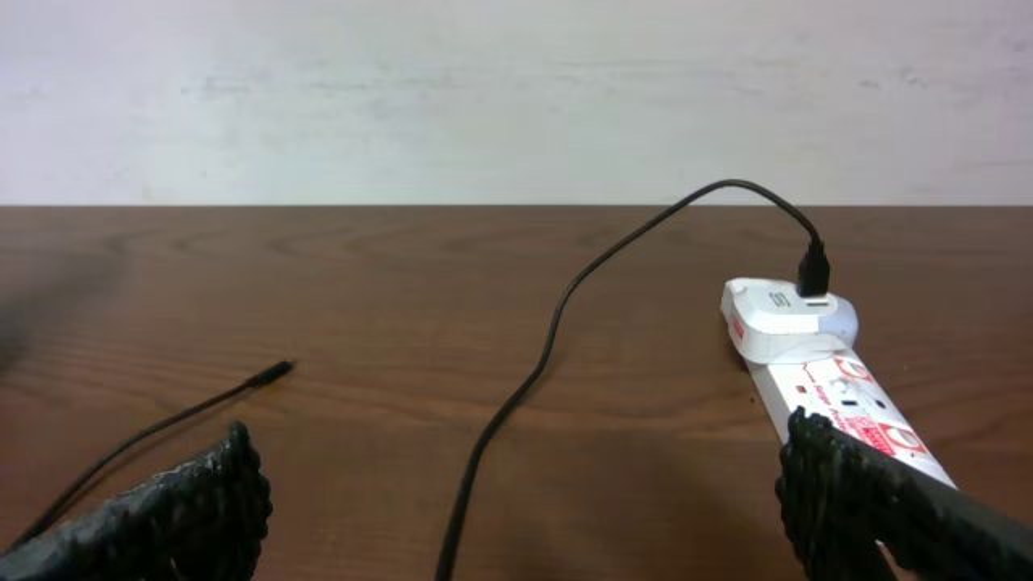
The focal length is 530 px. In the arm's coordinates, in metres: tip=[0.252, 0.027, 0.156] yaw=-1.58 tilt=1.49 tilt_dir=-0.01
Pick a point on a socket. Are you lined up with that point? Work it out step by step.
Socket: at (848, 396)
Spot straight below the gripper: below the image
Error right in the image ≈ 0.186 m
Error up in the image ≈ 0.164 m
Image right, in the arm's axes = (cos(yaw), sin(yaw)) = (cos(-1.58), sin(-1.58)) = (-0.009, -1.000)
Image up, in the arm's axes = (-sin(yaw), cos(yaw)) = (1.000, -0.009)
Move = error right · image right + error up · image up = 0.186 · (-0.009, -1.000) + 0.164 · (1.000, -0.009) = (0.162, -0.187) m
Target = tip + move = (0.252, 0.027) + (0.162, -0.187) = (0.414, -0.160) m
Distance to move = √(0.162² + (-0.187)²) = 0.247 m
Lined up (within 0.02 m)? 0.247 ≥ 0.02, so no
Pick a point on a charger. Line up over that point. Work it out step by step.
Charger: at (533, 372)
Spot straight below the gripper: below the image
Error right in the image ≈ 0.007 m
Error up in the image ≈ 0.225 m
Image right, in the arm's axes = (cos(yaw), sin(yaw)) = (cos(-1.58), sin(-1.58)) = (-0.009, -1.000)
Image up, in the arm's axes = (-sin(yaw), cos(yaw)) = (1.000, -0.009)
Move = error right · image right + error up · image up = 0.007 · (-0.009, -1.000) + 0.225 · (1.000, -0.009) = (0.225, -0.009) m
Target = tip + move = (0.252, 0.027) + (0.225, -0.009) = (0.477, 0.018) m
Distance to move = √(0.225² + (-0.009)²) = 0.225 m
Already lined up (within 0.02 m)? 0.225 ≥ 0.02, so no
